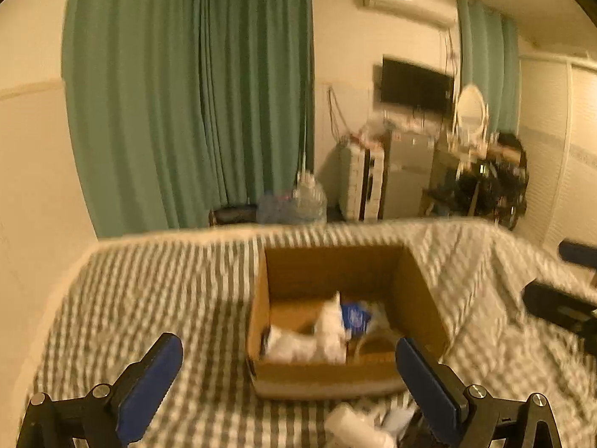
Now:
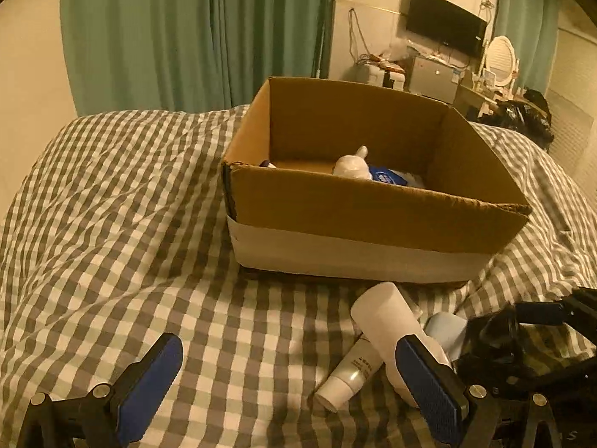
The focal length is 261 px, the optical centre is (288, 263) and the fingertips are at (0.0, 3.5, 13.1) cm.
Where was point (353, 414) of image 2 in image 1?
out of view
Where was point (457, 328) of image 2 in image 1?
[405, 419]
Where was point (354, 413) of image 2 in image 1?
out of view
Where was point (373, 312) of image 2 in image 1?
[339, 425]
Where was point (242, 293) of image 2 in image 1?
[261, 411]
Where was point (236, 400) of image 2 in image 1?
out of view
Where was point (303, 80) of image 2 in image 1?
[289, 248]
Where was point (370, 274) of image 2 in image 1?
[341, 395]
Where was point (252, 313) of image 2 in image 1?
[269, 423]
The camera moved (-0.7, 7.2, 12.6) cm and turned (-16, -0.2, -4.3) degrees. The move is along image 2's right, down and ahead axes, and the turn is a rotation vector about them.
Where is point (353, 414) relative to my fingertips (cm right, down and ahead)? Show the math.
Same point in image 1: out of view, so can't triangulate
Depth by eye ≈ 15.0 cm
Right of the camera ≈ 4.3 cm
Down from the camera ≈ 10.1 cm
Offset = (right, down, depth) - fingertips = (4.3, 10.1, 15.0) - (0.0, 3.5, 13.1) = (4.3, 6.6, 1.9) cm
If I closed now, would that point be between the fingertips? no
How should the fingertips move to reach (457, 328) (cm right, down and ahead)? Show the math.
Same point in image 1: (405, 419)
Lens distortion: large, but it has little effect on this depth
Without the rotation = (405, 419) rotated by (16, 0.2, 4.3) degrees = (384, 340)
Parallax in x = 384 - 457 = -73 px
Pixels from centre = 384 - 288 = 96 px
Depth = (focal length × move right - pixels from centre × move ahead) / parallax = (261 × (-0.7) - 96 × 12.6) / (-73) = (-182.7 - 1209.6) / (-73) = -1392.3 / (-73) = 19.1 cm
Right of the camera ≈ 14.9 cm
Down from the camera ≈ 5.8 cm
Offset = (right, down, depth) - fingertips = (14.9, 5.8, 19.1) - (0.0, 3.5, 13.1) = (14.9, 2.3, 6.0) cm
If I closed now, would that point be between the fingertips? no
